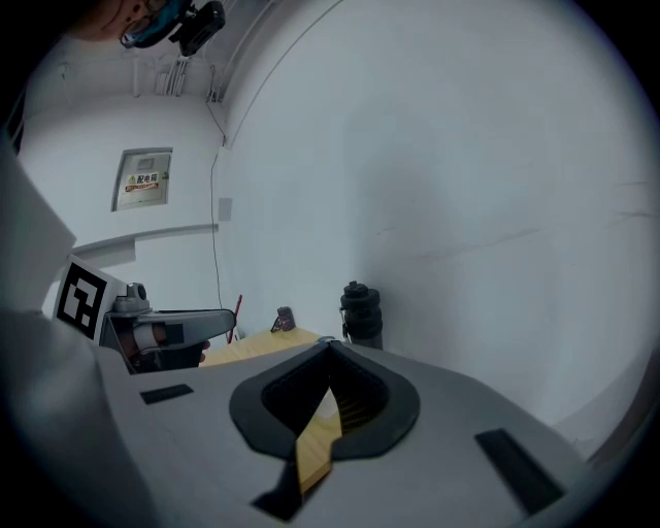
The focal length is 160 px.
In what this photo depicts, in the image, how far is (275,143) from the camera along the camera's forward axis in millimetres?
543

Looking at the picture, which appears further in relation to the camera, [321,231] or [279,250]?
[279,250]

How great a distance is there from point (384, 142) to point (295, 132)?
0.365 metres

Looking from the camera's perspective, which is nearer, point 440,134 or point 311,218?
point 440,134

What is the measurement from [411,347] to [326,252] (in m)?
0.329

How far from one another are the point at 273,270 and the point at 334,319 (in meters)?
0.379

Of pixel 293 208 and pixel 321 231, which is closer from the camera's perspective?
pixel 321 231

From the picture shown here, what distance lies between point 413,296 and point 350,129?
42.5 cm

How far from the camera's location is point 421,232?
0.877ft

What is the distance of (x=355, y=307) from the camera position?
0.306m

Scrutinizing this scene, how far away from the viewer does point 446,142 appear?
7.84 inches

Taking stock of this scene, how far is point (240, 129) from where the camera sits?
32.58 inches

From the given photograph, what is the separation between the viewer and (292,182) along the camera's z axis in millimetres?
502

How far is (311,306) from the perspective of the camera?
53.9cm

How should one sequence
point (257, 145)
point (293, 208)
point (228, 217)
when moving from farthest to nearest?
point (228, 217)
point (257, 145)
point (293, 208)

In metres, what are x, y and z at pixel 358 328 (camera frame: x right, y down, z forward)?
(0.057, 0.135, 0.307)

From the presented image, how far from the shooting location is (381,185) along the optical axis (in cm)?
30.3

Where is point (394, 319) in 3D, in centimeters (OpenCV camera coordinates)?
(14.6, 12.7, 33.2)

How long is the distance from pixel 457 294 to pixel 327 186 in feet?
1.301

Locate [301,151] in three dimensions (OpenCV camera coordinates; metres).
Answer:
(-0.097, -0.373, 0.446)

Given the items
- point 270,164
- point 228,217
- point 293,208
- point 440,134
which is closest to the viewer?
point 440,134

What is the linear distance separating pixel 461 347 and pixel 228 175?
1626 mm

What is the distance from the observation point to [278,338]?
0.566 meters
